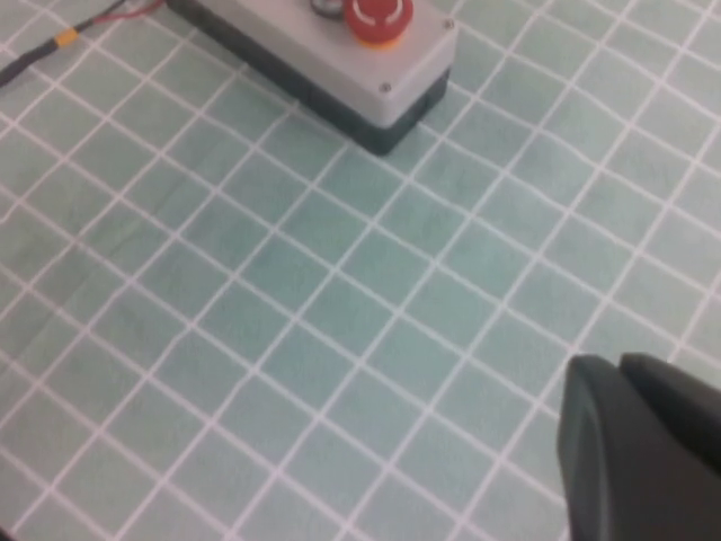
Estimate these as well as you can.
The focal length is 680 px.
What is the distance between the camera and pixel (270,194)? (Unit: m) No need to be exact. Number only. 0.44
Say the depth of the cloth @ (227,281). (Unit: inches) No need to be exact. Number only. 17
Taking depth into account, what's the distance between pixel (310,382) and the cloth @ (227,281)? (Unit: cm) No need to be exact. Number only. 8
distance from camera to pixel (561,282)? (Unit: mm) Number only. 418
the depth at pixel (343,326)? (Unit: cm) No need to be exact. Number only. 41
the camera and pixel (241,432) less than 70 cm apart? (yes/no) yes
